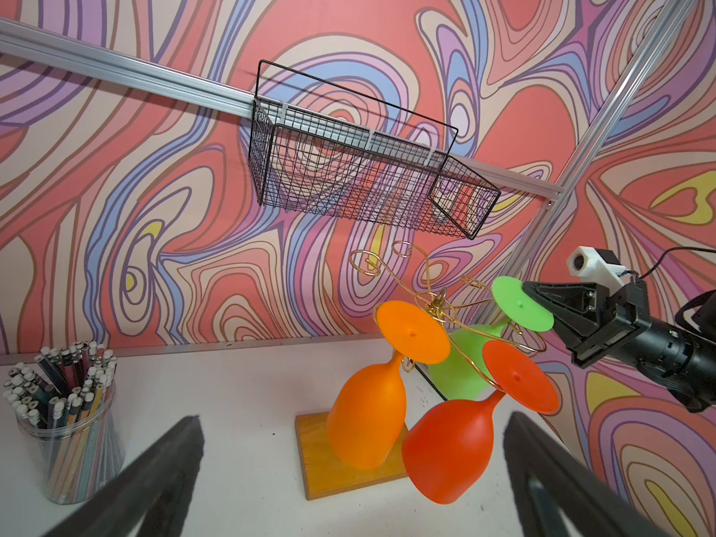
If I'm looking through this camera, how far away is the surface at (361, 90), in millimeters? Its depth is about 512 mm.
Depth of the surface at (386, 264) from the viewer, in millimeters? Roughly 742 mm from the viewpoint.
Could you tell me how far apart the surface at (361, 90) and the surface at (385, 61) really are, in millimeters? Around 58 mm.
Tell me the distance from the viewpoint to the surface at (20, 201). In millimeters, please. It's about 399 mm away.
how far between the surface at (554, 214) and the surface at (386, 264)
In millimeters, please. About 472 mm.
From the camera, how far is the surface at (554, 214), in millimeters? 814 mm from the camera.
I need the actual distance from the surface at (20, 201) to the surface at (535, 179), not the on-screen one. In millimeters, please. About 966 mm.
